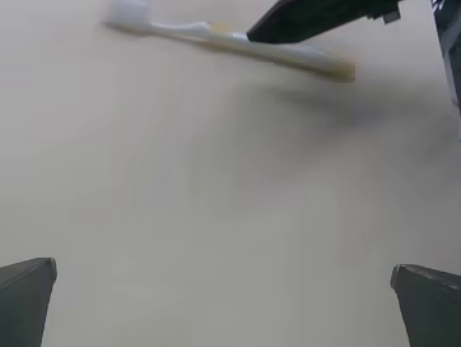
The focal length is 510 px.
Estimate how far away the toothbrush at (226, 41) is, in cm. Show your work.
Actual span ≈ 17.7 cm
Endpoints: (109, 6), (354, 79)
Apparent span = √((354 - 109)² + (79 - 6)²) = 256 px
Distance = focal length × actual span / apparent span = 510 × 17.7 / 256 = 35.3 cm
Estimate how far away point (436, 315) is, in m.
0.085
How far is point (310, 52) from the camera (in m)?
0.335
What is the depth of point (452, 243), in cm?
25.8
